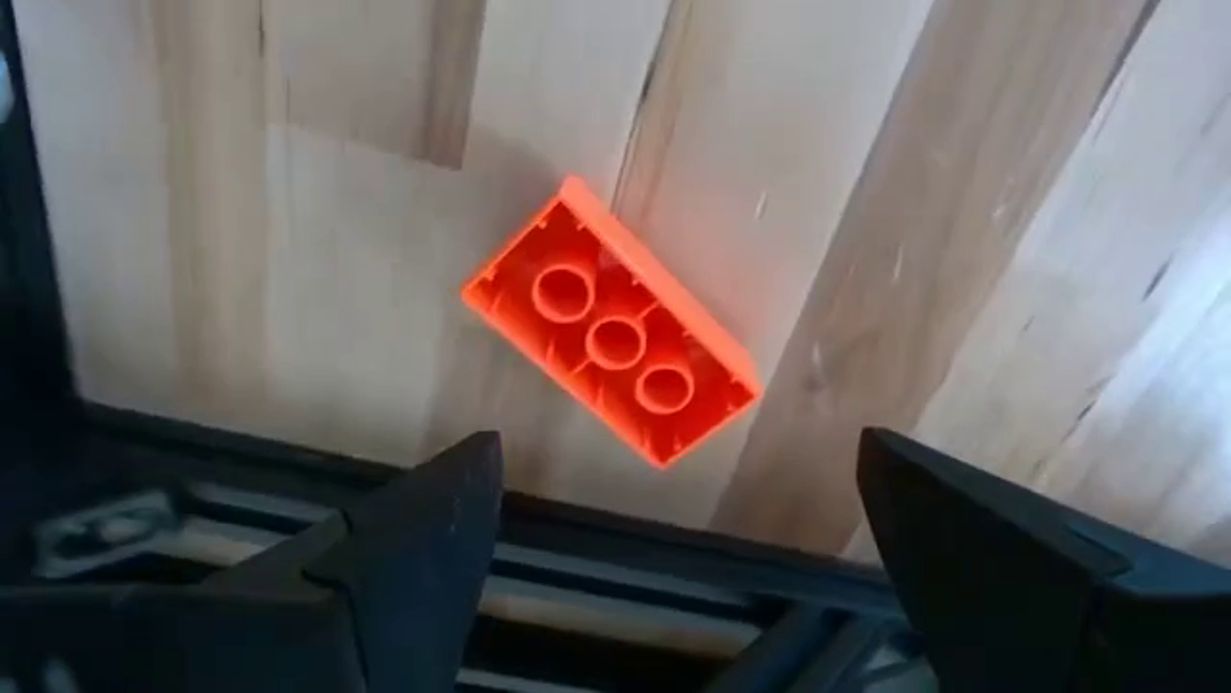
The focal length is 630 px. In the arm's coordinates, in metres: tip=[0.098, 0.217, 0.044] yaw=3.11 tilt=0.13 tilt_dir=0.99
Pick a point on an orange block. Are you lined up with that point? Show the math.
Orange block: pixel (574, 291)
Where the gripper would land: (683, 359)
Offset right in the picture ≈ -0.025 m
Offset up in the picture ≈ 0.016 m
Picture right, in the arm's axes = (cos(yaw), sin(yaw)) = (cos(3.11), sin(3.11)) = (-1.000, 0.032)
Picture up, in the arm's axes = (-sin(yaw), cos(yaw)) = (-0.032, -1.000)
Move = offset right × picture right + offset up × picture up = -0.025 × (-1.000, 0.032) + 0.016 × (-0.032, -1.000) = (0.024, -0.017) m
Target = tip + move = (0.098, 0.217) + (0.024, -0.017) = (0.122, 0.200) m
Length of the move = √(0.024² + (-0.017)²) = 0.029 m
Lined up (within 0.02 m)? 0.029 ≥ 0.02, so no
